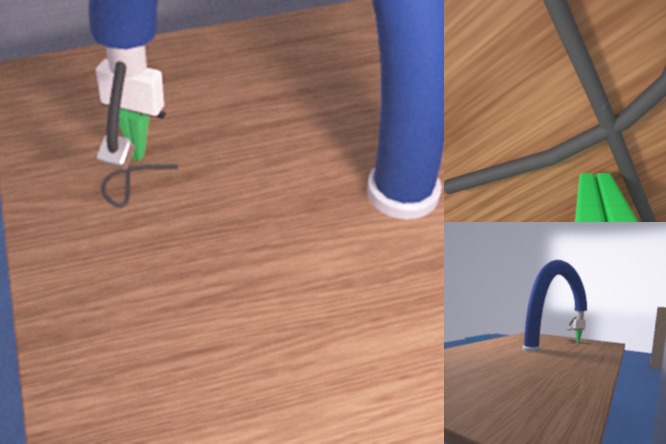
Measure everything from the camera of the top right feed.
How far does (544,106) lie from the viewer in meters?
0.082

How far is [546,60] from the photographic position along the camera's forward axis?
0.074 metres

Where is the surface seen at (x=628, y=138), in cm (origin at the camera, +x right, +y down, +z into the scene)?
(2.6, 1.0, 8.8)

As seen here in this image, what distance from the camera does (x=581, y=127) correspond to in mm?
86

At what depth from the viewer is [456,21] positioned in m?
0.069

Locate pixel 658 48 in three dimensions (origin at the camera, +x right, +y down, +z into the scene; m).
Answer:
(0.031, -0.018, 0.073)

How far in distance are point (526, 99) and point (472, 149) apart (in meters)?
0.029

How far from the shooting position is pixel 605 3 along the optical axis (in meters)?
0.067

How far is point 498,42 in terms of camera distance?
72 mm

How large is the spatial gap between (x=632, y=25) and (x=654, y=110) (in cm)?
2.9

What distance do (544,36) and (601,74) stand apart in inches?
0.82

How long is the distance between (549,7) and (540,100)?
3.0 centimetres

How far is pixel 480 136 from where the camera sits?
0.286 feet

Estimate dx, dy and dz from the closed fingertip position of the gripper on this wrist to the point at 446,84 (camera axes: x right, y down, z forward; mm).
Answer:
(-49, -37, -14)

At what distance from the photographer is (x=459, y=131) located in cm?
8.6

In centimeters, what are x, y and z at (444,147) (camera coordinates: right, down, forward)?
(-4.1, 1.4, 9.0)

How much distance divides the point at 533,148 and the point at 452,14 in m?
0.051

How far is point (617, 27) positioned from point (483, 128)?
0.179 feet

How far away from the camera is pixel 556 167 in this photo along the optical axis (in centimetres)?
9.4
